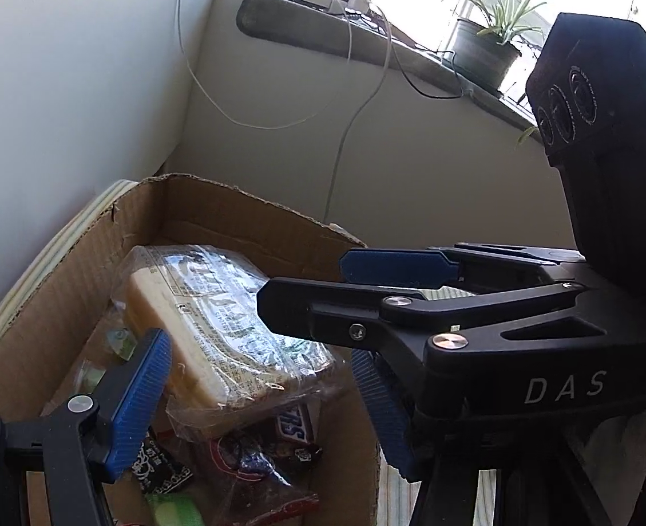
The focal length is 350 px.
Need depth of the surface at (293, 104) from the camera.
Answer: 56.5 centimeters
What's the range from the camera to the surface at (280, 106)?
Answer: 56.8 centimeters
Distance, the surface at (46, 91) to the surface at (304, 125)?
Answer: 47.0 centimeters
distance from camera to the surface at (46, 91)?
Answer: 16.4 centimeters
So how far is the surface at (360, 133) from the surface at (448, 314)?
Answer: 57.8 centimeters
